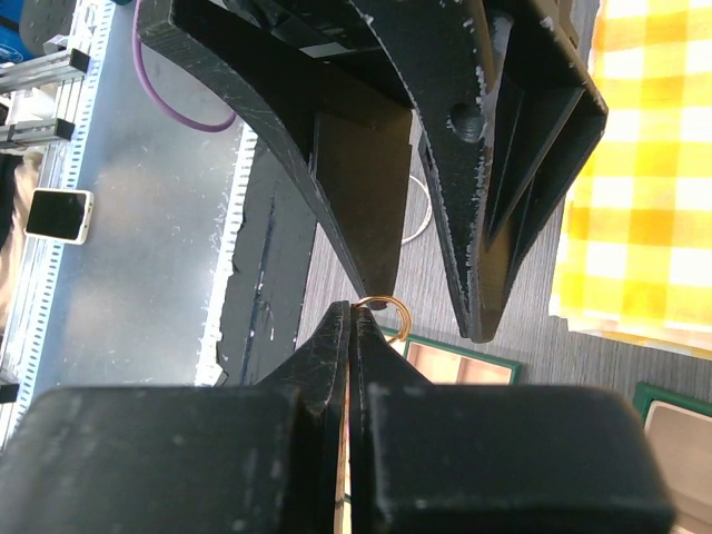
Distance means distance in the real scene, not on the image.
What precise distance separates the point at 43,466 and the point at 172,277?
0.55 meters

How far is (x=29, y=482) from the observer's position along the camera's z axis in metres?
0.03

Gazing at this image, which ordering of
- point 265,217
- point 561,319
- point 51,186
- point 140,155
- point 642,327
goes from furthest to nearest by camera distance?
point 51,186, point 140,155, point 265,217, point 561,319, point 642,327

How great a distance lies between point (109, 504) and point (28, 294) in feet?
2.80

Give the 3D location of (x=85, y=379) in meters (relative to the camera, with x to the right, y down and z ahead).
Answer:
(-0.379, 0.158, 0.599)

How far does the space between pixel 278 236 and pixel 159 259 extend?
193mm

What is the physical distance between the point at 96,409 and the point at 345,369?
61 millimetres

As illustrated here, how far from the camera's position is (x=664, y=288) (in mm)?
295

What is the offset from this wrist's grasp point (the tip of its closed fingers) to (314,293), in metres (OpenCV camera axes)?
(-0.041, 0.009, 0.288)

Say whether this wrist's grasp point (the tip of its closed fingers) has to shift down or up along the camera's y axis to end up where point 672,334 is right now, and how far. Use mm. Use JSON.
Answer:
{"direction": "down", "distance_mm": 28}

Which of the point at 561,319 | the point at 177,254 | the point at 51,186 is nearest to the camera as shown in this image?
the point at 561,319

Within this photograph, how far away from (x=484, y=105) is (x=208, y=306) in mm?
468

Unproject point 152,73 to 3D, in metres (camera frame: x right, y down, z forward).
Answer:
(-0.292, -0.275, 0.616)

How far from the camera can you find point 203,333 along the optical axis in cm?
50.2

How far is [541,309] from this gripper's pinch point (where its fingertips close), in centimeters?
23.7

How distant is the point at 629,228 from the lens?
1.012 ft

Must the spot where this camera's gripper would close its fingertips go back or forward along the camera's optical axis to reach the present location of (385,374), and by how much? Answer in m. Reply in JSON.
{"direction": "back", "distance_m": 0.062}

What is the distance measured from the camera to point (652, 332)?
29.5cm

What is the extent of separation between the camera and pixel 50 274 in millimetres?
679

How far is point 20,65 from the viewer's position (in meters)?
0.76

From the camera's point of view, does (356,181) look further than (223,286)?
No

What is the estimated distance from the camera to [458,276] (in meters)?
0.12

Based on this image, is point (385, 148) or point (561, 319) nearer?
point (385, 148)

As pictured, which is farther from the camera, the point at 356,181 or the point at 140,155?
the point at 140,155

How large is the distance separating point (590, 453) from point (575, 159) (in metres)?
0.12

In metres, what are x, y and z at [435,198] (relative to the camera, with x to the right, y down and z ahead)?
(0.020, -0.018, 0.113)

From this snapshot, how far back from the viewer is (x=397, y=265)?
0.17 metres
